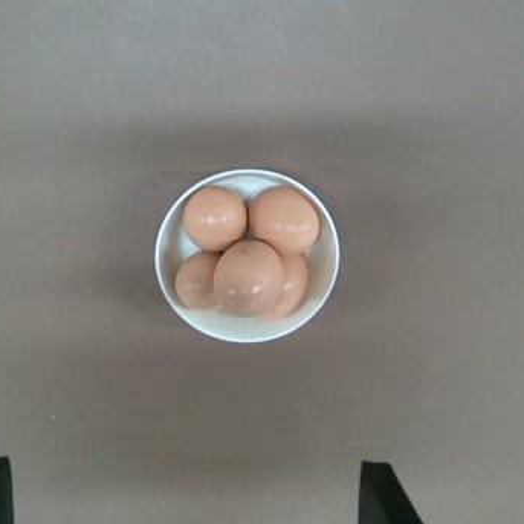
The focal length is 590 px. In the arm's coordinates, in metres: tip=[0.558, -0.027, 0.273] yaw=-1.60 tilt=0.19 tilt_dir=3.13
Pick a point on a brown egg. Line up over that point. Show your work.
Brown egg: at (248, 280)
Going straight down, the gripper lands at: (207, 246)
Gap right in the picture ~ 0.026 m
Gap up in the picture ~ -0.017 m
Picture right, in the arm's axes = (cos(yaw), sin(yaw)) = (cos(-1.60), sin(-1.60)) = (-0.029, -1.000)
Picture up, in the arm's axes = (-sin(yaw), cos(yaw)) = (1.000, -0.029)
Move = gap right * picture right + gap up * picture up = 0.026 * (-0.029, -1.000) + (-0.017) * (1.000, -0.029) = (-0.018, -0.026) m
Goal = tip + move = (0.558, -0.027) + (-0.018, -0.026) = (0.540, -0.053) m
Distance to move = sqrt((-0.018)**2 + (-0.026)**2) = 0.032 m
Lined up before the move (within 0.02 m)? 0.032 >= 0.02, so no
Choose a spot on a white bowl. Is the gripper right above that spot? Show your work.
White bowl: at (173, 248)
Going straight down, the gripper lands at: (207, 246)
Gap right in the picture ~ -0.024 m
Gap up in the picture ~ -0.008 m
Picture right, in the arm's axes = (cos(yaw), sin(yaw)) = (cos(-1.60), sin(-1.60)) = (-0.029, -1.000)
Picture up, in the arm's axes = (-sin(yaw), cos(yaw)) = (1.000, -0.029)
Move = gap right * picture right + gap up * picture up = -0.024 * (-0.029, -1.000) + (-0.008) * (1.000, -0.029) = (-0.007, 0.024) m
Goal = tip + move = (0.558, -0.027) + (-0.007, 0.024) = (0.551, -0.003) m
Distance to move = sqrt((-0.007)**2 + 0.024**2) = 0.025 m
Lined up (within 0.02 m)? 0.025 >= 0.02, so no
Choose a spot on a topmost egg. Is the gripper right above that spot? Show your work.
Topmost egg: at (214, 217)
Going straight down, the gripper lands at: (207, 246)
Gap right in the picture ~ 0.005 m
Gap up in the picture ~ 0.019 m
Picture right, in the arm's axes = (cos(yaw), sin(yaw)) = (cos(-1.60), sin(-1.60)) = (-0.029, -1.000)
Picture up, in the arm's axes = (-sin(yaw), cos(yaw)) = (1.000, -0.029)
Move = gap right * picture right + gap up * picture up = 0.005 * (-0.029, -1.000) + 0.019 * (1.000, -0.029) = (0.019, -0.006) m
Goal = tip + move = (0.558, -0.027) + (0.019, -0.006) = (0.577, -0.033) m
Distance to move = sqrt(0.019**2 + (-0.006)**2) = 0.01992 m
Lined up (within 0.02 m)? 0.01992 < 0.02, so yes
